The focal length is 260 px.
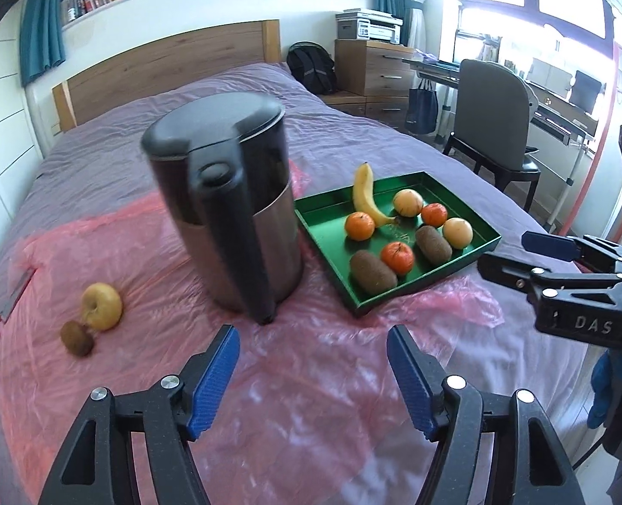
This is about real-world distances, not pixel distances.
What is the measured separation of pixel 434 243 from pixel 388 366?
0.196 m

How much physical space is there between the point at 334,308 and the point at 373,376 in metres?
0.098

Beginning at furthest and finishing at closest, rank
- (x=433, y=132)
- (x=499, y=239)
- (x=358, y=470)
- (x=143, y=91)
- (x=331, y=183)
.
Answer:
(x=433, y=132)
(x=143, y=91)
(x=331, y=183)
(x=499, y=239)
(x=358, y=470)

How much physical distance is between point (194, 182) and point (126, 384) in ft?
0.884

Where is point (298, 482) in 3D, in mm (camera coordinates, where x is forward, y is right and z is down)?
(168, -11, 206)

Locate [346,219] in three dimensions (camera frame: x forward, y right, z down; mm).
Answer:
(388, 52, -49)

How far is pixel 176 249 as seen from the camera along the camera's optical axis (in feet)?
1.217

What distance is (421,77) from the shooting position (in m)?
1.266

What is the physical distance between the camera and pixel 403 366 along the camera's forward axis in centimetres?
9.1

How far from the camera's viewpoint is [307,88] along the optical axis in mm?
1464

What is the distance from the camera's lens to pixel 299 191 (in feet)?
1.542

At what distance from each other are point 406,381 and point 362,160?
561 millimetres

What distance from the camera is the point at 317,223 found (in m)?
0.422

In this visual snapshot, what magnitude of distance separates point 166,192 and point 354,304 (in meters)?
0.222

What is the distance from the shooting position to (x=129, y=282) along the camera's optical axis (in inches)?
13.03

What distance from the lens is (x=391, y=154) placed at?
1.977 feet

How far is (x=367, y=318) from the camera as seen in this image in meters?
0.291

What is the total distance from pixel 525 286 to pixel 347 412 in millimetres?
188

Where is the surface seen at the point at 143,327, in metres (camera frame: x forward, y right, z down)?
(0.290, -0.224, 0.099)

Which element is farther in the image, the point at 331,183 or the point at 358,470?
the point at 331,183

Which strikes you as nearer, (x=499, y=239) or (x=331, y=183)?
(x=499, y=239)

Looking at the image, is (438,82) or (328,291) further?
(438,82)

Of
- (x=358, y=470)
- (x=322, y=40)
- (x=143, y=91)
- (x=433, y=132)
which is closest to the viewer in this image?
(x=358, y=470)
